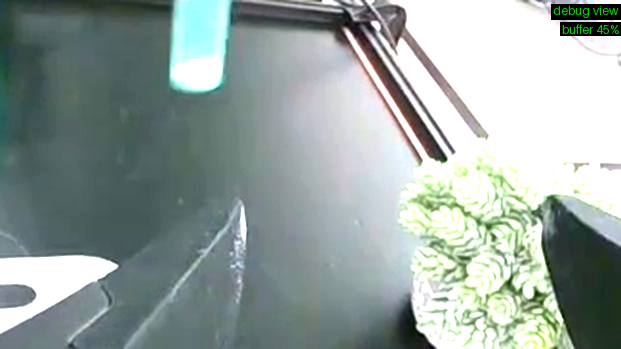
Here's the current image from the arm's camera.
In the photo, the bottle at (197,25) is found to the left of the gripper.
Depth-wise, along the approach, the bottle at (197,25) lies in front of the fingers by 0.182 meters.
